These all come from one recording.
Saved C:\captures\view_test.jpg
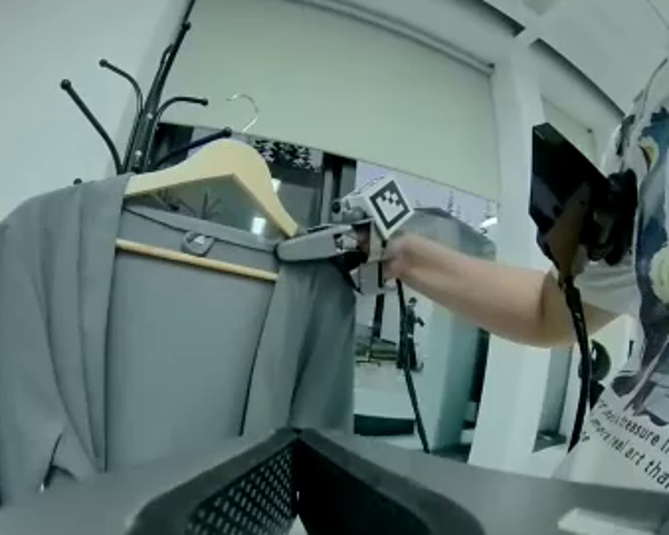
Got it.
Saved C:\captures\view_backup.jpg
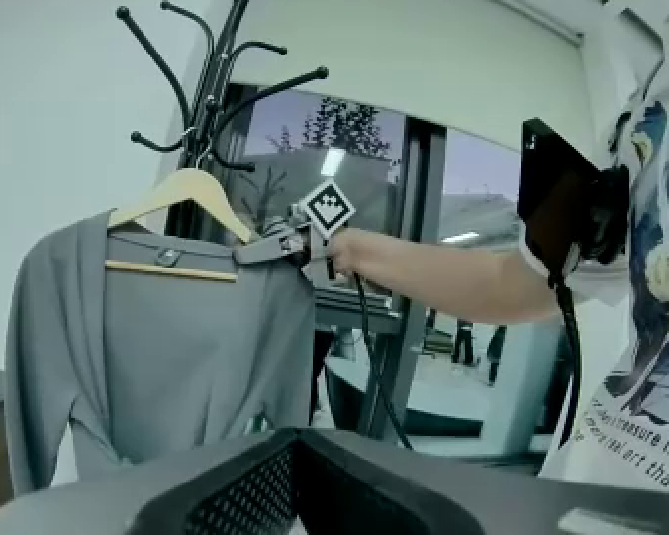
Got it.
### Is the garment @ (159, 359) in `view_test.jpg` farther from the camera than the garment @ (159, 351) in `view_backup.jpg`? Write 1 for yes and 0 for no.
0

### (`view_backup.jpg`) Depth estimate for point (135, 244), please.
~14.8 inches

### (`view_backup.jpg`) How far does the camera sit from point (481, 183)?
~43.7 inches

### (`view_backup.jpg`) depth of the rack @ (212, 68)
~18.2 inches

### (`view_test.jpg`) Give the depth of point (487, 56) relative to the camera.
~53.0 inches

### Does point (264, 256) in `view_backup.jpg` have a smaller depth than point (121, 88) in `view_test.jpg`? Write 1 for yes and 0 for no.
1

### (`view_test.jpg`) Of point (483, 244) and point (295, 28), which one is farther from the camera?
point (483, 244)

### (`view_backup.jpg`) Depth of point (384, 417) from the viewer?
~36.8 inches

